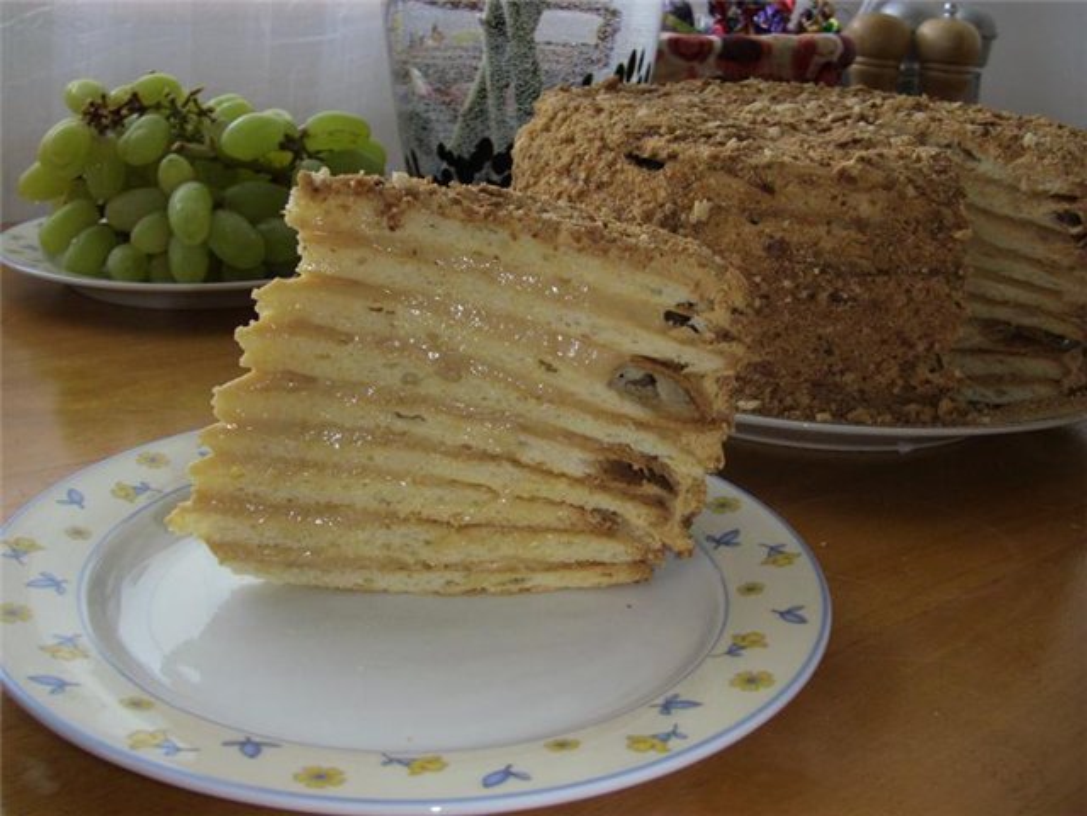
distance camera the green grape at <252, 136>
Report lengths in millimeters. 855 mm
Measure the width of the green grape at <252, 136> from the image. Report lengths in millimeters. 19 mm
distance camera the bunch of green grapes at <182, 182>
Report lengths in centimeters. 84.6 cm
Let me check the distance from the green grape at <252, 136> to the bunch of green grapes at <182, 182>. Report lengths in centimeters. 3.5 cm
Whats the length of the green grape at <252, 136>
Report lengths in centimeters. 2.9 cm
